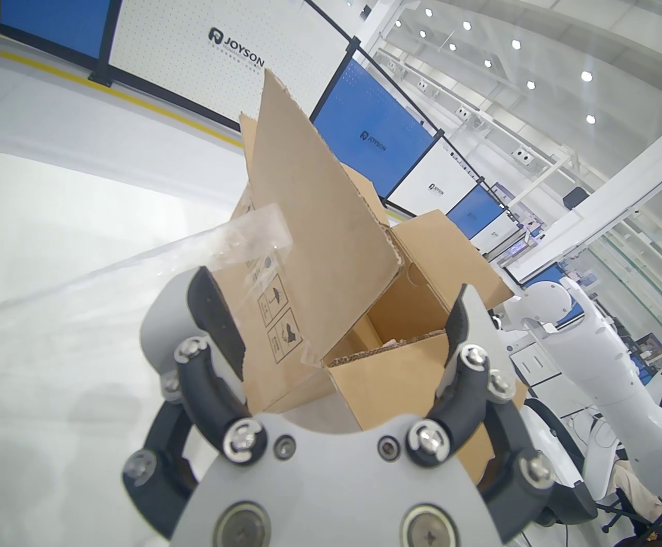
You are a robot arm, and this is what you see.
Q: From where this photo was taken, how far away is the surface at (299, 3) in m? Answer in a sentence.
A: It's 1.60 meters away.
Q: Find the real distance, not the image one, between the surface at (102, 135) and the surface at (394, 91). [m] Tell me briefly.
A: Around 2.36 meters.
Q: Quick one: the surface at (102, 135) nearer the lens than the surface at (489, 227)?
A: Yes
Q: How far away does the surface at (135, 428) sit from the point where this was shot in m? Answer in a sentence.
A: It's 0.22 meters away.
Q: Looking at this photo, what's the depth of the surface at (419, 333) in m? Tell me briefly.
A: Depth: 0.45 meters.
